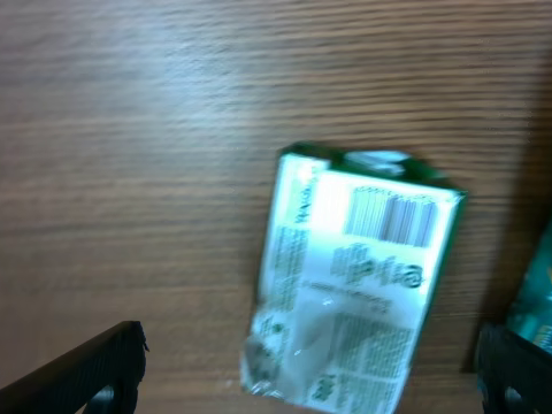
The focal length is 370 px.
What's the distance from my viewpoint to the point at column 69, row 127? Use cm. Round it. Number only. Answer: 15
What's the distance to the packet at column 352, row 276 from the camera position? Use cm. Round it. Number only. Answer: 11
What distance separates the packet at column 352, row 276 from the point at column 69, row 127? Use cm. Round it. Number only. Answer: 12
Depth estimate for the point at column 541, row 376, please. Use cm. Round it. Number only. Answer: 6
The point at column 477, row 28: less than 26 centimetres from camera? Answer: Yes
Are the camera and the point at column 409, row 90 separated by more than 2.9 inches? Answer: Yes
